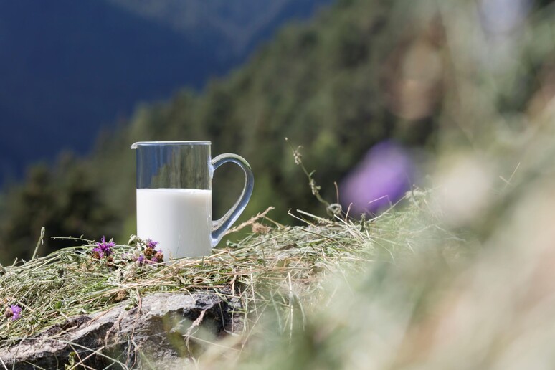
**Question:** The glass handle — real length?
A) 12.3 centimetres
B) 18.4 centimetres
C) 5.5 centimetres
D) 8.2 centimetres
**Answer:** A)

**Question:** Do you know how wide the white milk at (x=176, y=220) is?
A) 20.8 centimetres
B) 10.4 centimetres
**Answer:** B)

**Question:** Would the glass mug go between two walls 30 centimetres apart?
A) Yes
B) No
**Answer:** A)

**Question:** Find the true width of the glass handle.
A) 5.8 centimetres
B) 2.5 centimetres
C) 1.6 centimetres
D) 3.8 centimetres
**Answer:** A)

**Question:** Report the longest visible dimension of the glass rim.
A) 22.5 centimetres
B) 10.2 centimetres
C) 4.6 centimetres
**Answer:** B)

